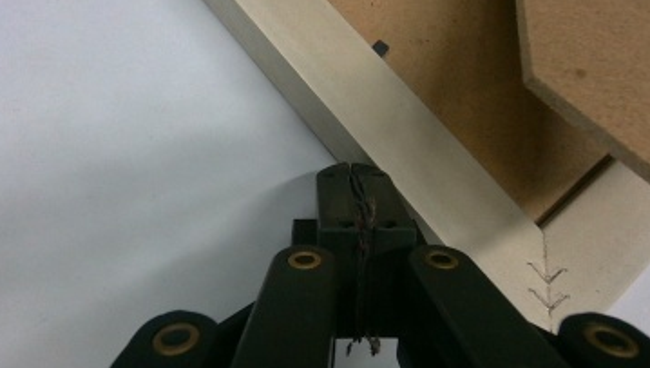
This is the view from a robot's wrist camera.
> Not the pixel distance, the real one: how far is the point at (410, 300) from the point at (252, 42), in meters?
0.096 m
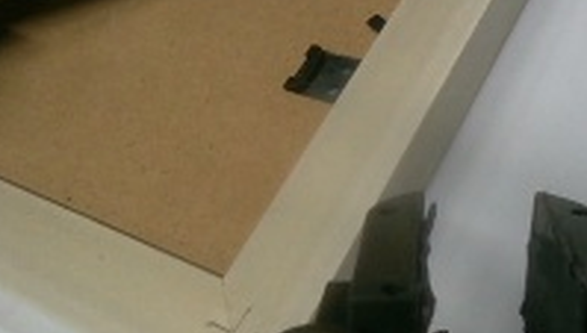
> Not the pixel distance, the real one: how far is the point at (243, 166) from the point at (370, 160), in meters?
0.038 m
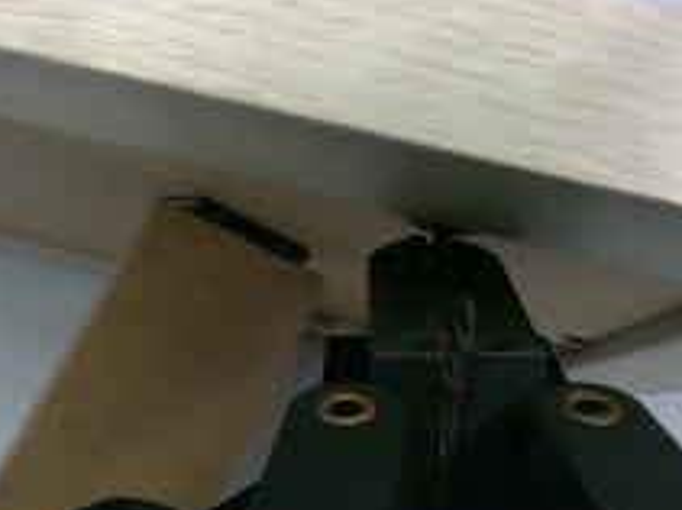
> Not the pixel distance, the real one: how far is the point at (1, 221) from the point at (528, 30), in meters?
0.215 m
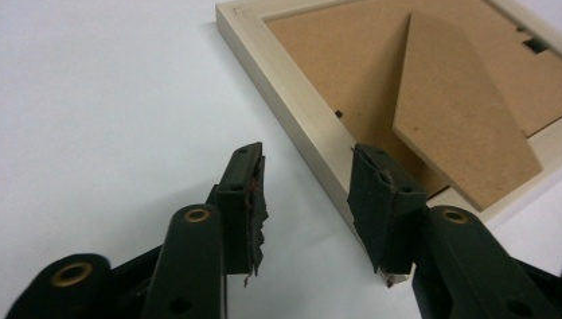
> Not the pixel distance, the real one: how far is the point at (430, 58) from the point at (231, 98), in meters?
0.119 m
